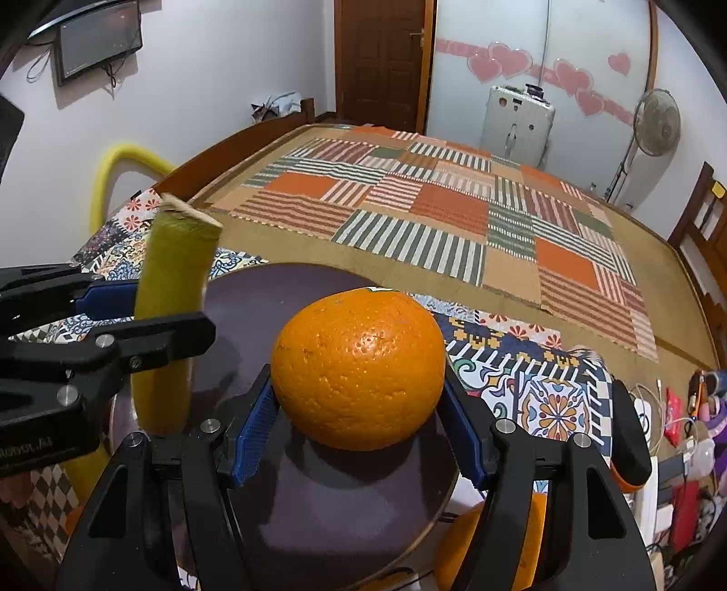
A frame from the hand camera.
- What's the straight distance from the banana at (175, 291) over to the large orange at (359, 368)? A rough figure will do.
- 76 millimeters.
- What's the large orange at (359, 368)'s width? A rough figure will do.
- 60 millimeters.
